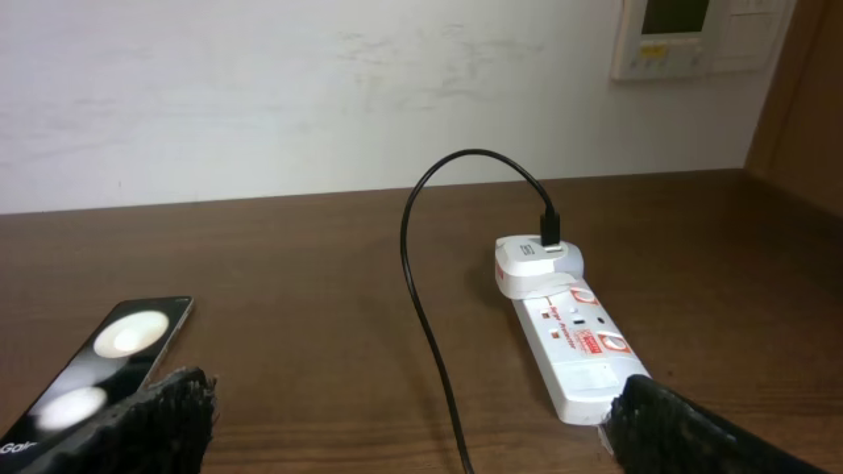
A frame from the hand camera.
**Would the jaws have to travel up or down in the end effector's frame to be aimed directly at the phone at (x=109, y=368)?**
The gripper should go down.

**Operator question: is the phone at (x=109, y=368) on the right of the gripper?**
No.

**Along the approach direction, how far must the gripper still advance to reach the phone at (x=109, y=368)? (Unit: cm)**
18.1 cm in the pointing direction.

